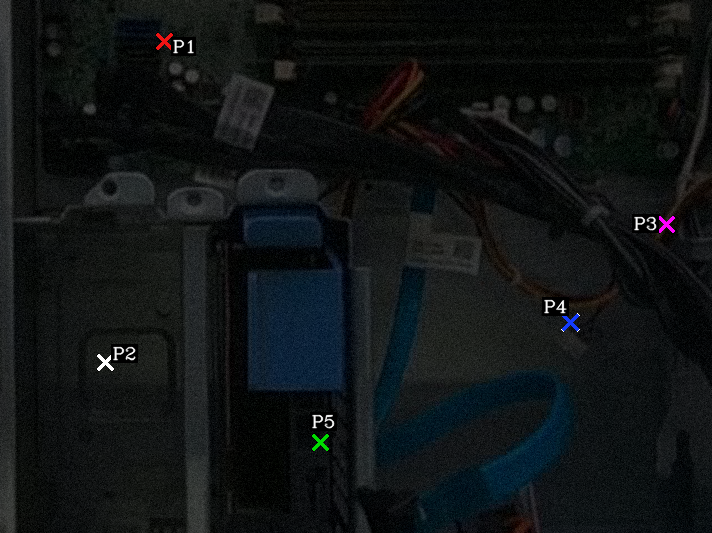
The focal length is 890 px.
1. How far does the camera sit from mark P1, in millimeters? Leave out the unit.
322
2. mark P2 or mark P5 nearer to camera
mark P5
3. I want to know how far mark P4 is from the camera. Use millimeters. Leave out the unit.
368
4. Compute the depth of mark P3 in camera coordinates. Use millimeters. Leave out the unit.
339
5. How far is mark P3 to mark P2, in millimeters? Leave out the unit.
214
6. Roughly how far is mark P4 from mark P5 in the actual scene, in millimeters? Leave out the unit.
191
